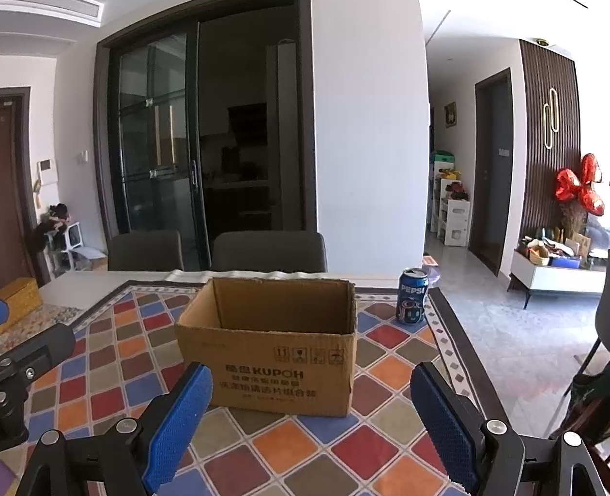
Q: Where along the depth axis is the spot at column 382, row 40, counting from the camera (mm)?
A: The depth is 1258 mm.
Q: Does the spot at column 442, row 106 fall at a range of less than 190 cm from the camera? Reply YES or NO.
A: NO
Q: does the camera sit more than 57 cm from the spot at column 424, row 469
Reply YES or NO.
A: NO
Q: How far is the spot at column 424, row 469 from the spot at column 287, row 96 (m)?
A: Somewhere around 1.768 m.
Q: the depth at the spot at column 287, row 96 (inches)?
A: 62.4 in.
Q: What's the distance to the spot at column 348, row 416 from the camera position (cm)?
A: Close to 36.9 cm.
